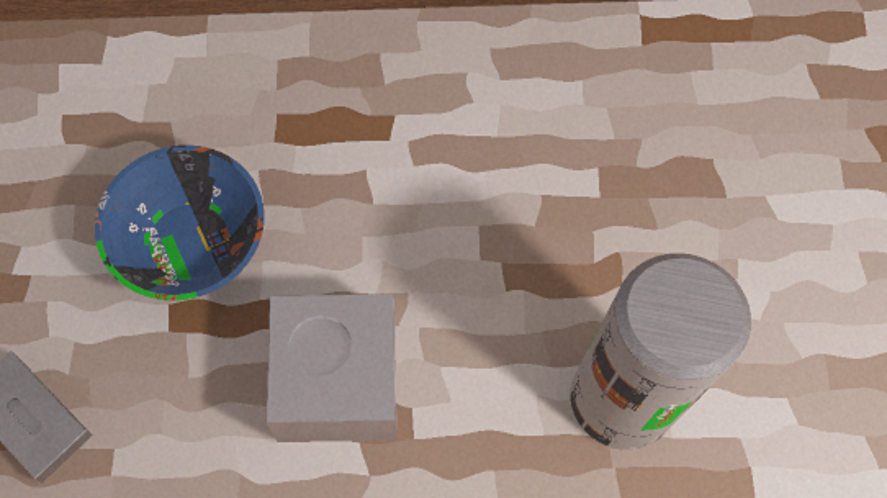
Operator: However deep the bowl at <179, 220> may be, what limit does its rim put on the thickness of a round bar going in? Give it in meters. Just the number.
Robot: 0.083
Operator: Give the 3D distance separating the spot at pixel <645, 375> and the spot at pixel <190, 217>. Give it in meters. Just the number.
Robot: 0.273
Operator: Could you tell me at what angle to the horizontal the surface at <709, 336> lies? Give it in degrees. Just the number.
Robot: 0
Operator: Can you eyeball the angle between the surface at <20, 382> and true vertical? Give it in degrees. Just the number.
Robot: 90
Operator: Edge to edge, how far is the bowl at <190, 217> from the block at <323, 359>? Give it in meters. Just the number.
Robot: 0.024
